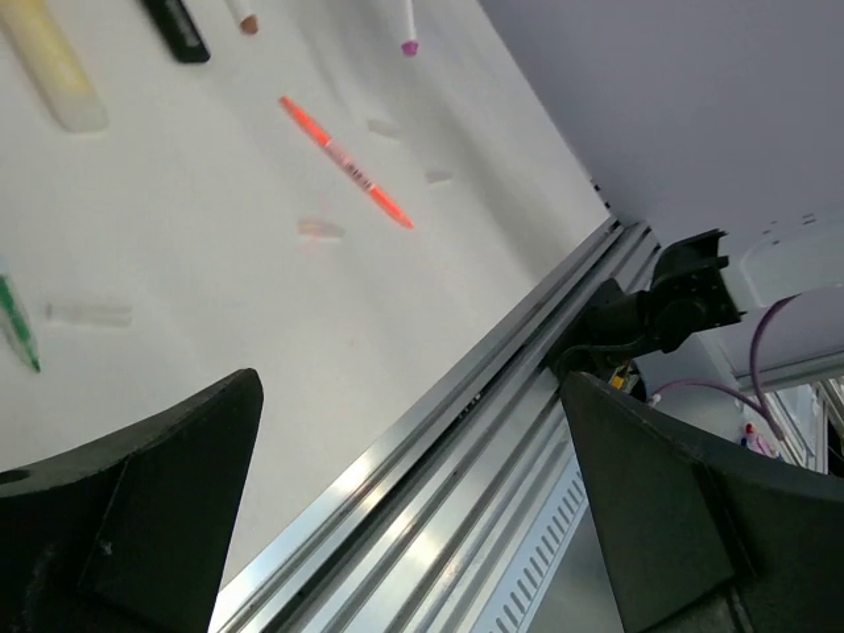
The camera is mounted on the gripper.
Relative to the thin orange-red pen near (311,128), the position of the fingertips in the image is lower.
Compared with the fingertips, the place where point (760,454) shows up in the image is lower.
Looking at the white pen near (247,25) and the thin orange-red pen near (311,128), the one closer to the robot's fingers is the thin orange-red pen.
